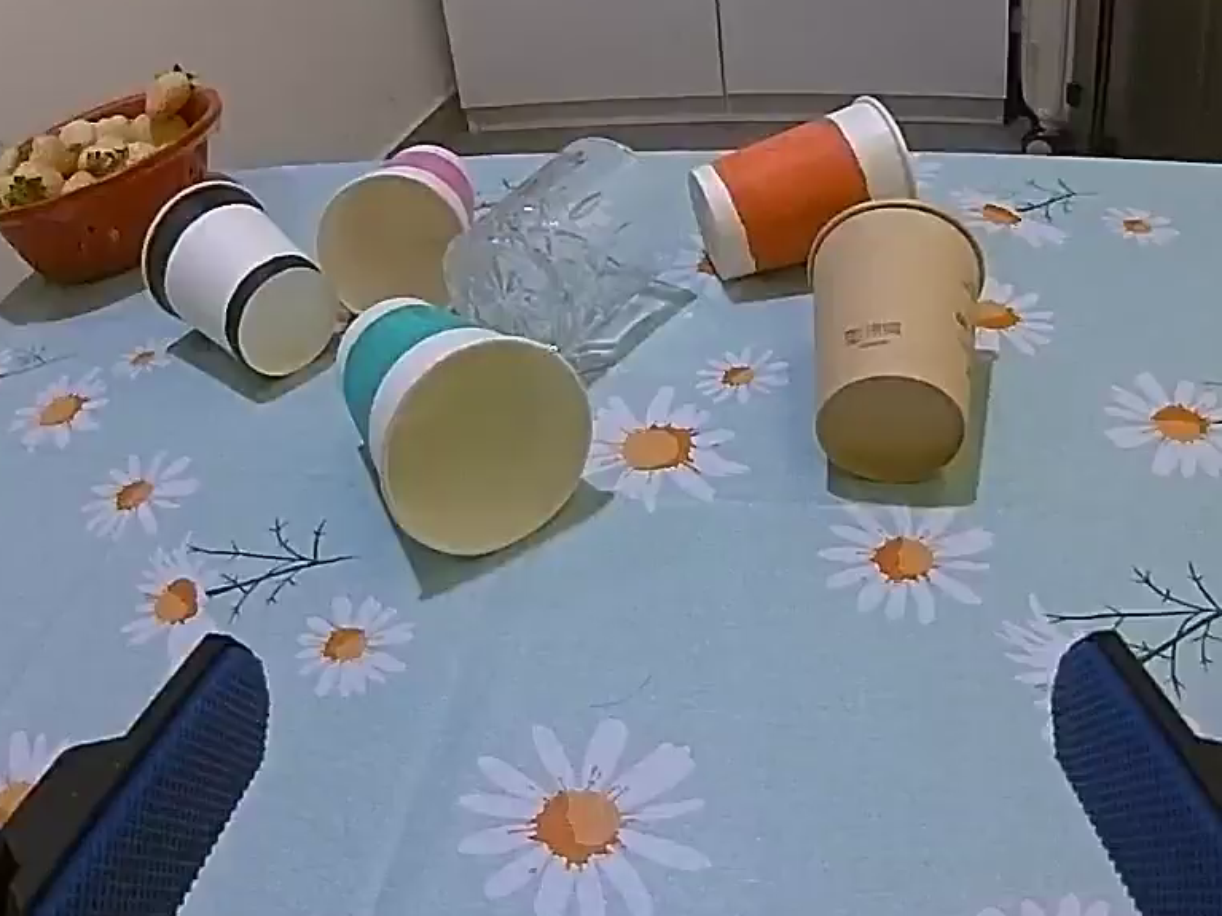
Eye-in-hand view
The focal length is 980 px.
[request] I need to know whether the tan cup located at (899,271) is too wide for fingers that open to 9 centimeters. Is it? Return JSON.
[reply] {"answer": false}
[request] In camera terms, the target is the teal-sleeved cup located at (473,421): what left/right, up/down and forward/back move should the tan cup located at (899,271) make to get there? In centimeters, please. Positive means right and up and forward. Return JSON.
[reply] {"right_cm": -14.4, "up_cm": -5.1, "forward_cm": -2.9}
